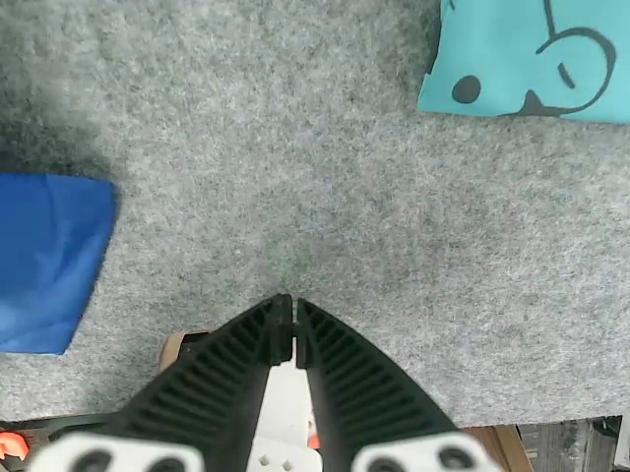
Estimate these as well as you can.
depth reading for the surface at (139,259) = 215 mm
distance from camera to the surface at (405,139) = 183 mm
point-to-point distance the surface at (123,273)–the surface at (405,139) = 150 mm
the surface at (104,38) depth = 170 mm
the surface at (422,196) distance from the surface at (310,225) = 52 mm
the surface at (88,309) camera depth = 231 mm
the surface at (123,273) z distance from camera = 220 mm
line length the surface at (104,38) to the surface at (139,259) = 98 mm
